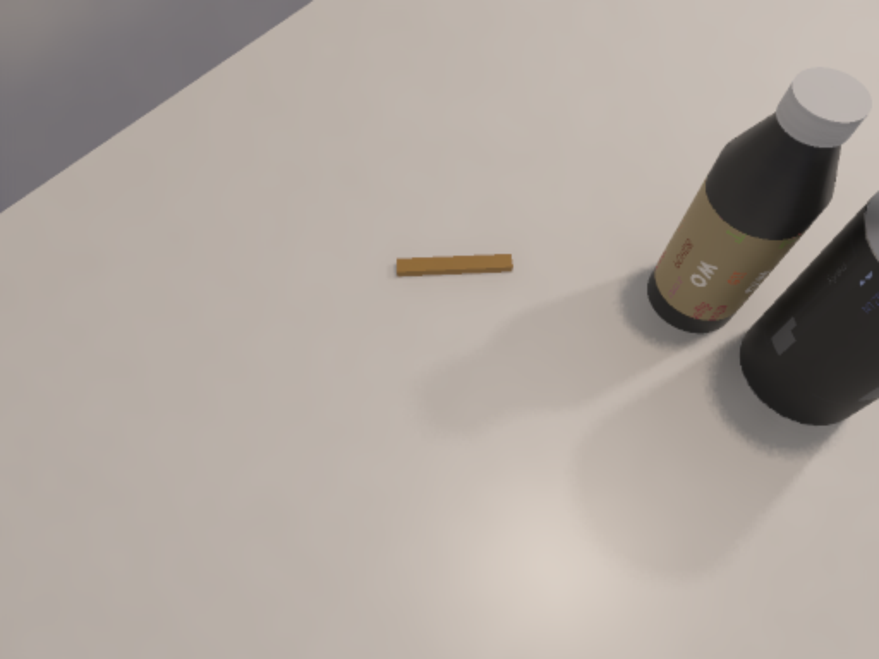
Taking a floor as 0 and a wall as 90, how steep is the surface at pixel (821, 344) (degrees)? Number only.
90
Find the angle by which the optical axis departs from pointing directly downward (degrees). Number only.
29
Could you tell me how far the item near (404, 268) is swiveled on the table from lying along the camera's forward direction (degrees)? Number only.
82
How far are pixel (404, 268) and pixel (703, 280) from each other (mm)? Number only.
159
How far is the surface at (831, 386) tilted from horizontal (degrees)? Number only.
90
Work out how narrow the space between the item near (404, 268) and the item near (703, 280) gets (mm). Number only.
79
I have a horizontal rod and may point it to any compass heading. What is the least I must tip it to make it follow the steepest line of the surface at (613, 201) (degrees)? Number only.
0
